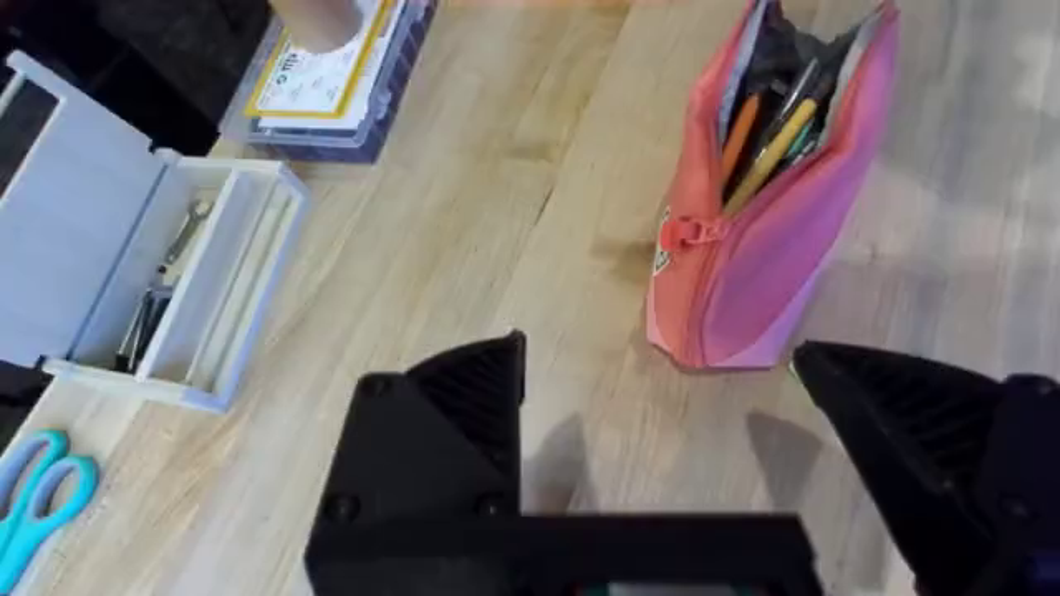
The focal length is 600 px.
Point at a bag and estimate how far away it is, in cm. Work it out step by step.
Location: (741, 255)
Edge pixels: (679, 158), (854, 198)
Size in the image = √((854 − 679)² + (198 − 158)²) = 180 px
Physical size ≈ 9.4 cm
Distance = focal length × physical size / size in the image = 600 × 9.4 / 180 = 31.3 cm
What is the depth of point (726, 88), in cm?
34.0
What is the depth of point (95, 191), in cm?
43.0
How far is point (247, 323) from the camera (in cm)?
43.9
